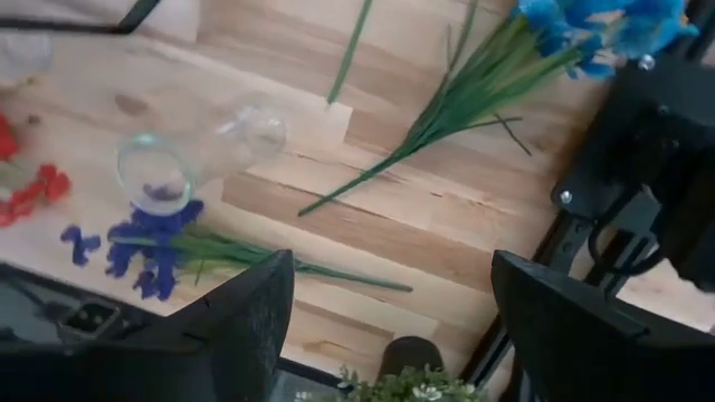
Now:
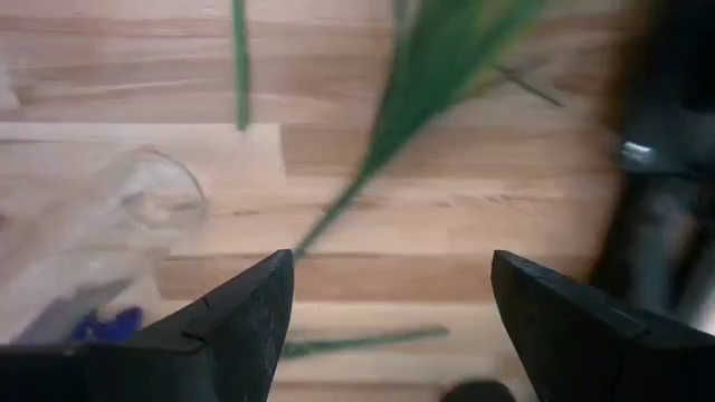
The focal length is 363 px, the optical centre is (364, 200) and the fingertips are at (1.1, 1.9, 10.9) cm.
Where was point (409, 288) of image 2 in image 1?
[393, 248]
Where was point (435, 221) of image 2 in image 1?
[427, 205]
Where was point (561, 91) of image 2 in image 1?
[533, 146]
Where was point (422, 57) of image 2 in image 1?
[455, 96]
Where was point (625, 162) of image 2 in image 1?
[561, 204]
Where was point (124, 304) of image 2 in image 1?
[196, 195]
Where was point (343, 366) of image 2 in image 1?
[325, 295]
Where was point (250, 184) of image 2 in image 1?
[318, 140]
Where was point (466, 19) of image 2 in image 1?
[486, 81]
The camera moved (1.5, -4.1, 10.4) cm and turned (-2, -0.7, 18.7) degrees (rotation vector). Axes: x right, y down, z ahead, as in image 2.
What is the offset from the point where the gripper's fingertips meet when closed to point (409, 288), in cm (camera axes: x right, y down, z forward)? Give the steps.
In image 1: (393, 248)
Lens distortion: small
Without the rotation = (393, 248) rotated by (2, 0.7, -18.7) degrees = (409, 223)
Shift in y = 223 - 288 = -65 px
Pixels from centre = 223 - 200 = 23 px
Depth = (focal length * move down - pixels from centre * move ahead) / shift = (363 * (-4.1) - 23 * 10.4) / (-65) = (-1488.3 - 239.2) / (-65) = -1727.5 / (-65) = 26.6 cm
Right of the camera = (x - centre x) * depth / focal length = (409 - 364) * 26.6 / 363 = 3.3 cm
Down from the camera = (y - centre y) * depth / focal length = (288 - 200) * 26.6 / 363 = 6.4 cm
Offset = (right, down, depth) - fingertips = (3.3, 6.4, 26.6) - (1.1, 1.9, 10.9) = (2.2, 4.5, 15.7) cm
Between the fingers? no
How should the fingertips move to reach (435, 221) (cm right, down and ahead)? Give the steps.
In image 1: (427, 205)
Lens distortion: small
Without the rotation = (427, 205) rotated by (2, 0.7, -18.7) degrees = (428, 171)
Shift in y = 171 - 221 = -50 px
Pixels from centre = 171 - 200 = -29 px
Depth = (focal length * move down - pixels from centre * move ahead) / shift = (363 * (-4.1) - (-29) * 10.4) / (-50) = (-1488.3 - (-301.6)) / (-50) = -1186.7 / (-50) = 23.7 cm
Right of the camera = (x - centre x) * depth / focal length = (435 - 364) * 23.7 / 363 = 4.6 cm
Down from the camera = (y - centre y) * depth / focal length = (221 - 200) * 23.7 / 363 = 1.4 cm
Offset = (right, down, depth) - fingertips = (4.6, 1.4, 23.7) - (1.1, 1.9, 10.9) = (3.5, -0.5, 12.8) cm
Between the fingers? no
